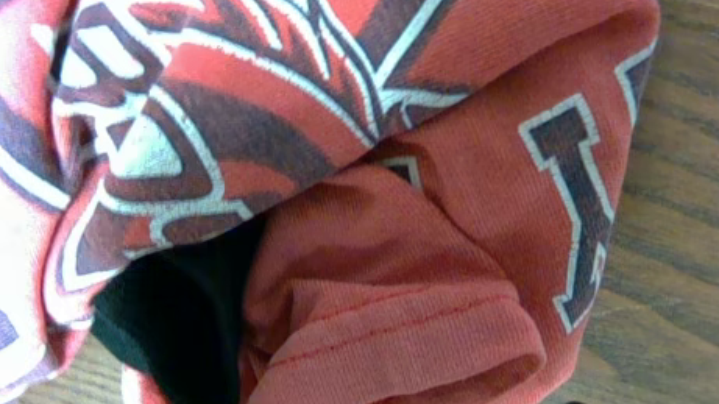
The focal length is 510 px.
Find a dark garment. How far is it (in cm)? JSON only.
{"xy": [167, 318], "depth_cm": 9.0}
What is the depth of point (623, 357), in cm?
13.2
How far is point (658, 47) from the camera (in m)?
0.118
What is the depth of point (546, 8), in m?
0.079
